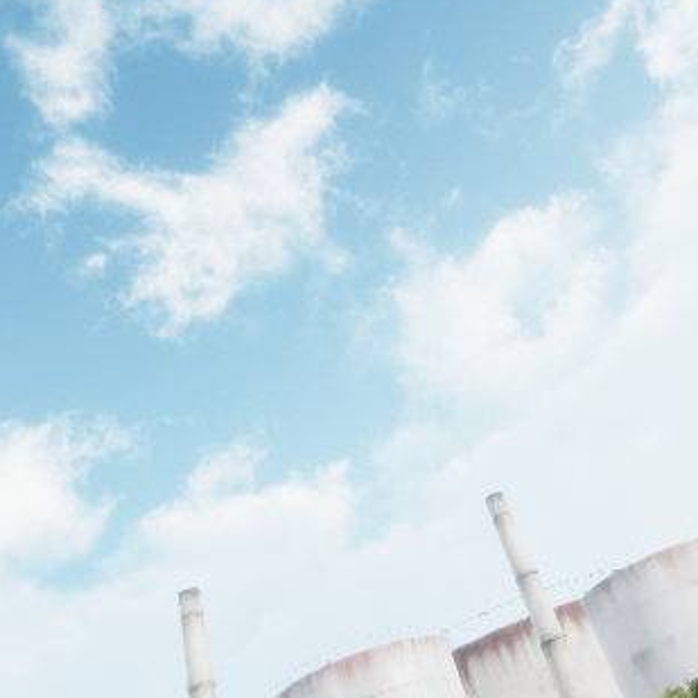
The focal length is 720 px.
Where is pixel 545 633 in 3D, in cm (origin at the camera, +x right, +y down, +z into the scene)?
(1437, 2025, 5148)

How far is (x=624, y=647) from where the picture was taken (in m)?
53.9

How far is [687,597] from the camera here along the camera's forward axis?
51.9 m

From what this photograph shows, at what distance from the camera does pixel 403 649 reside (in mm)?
50956

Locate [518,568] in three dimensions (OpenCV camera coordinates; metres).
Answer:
(13.14, 16.48, 54.28)

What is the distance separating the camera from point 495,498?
57368 millimetres

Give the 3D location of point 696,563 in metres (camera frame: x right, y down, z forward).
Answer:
(26.60, 16.29, 53.05)

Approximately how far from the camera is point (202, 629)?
177 ft

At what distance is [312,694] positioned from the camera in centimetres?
5041

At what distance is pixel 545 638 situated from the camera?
51.3 meters

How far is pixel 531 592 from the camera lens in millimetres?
53061

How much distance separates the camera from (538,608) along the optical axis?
172ft
